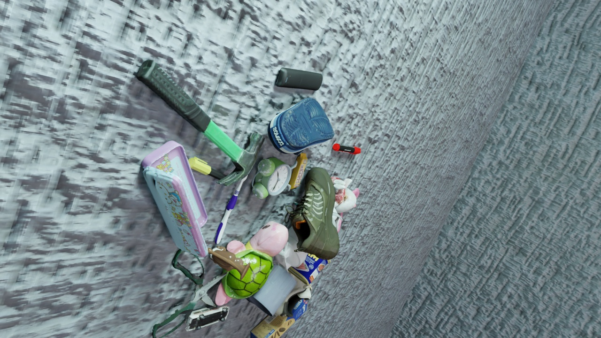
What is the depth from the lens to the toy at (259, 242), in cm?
102.8
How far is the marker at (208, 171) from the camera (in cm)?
82.7
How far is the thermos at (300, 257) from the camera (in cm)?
117.5
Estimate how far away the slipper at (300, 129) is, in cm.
93.1
